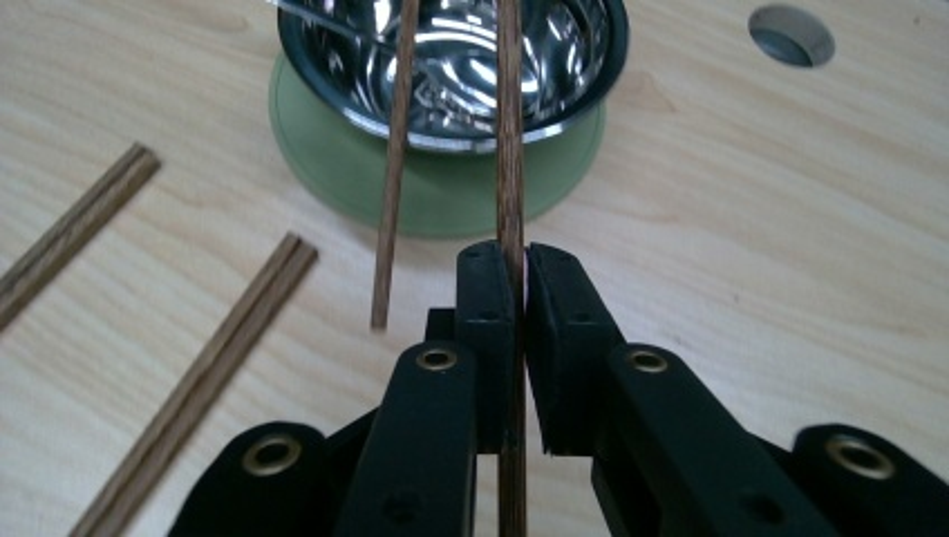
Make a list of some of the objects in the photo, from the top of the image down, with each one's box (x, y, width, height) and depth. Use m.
1. shiny metal bowl: [278, 0, 351, 152], 0.210 m
2. green round placemat: [269, 56, 335, 181], 0.211 m

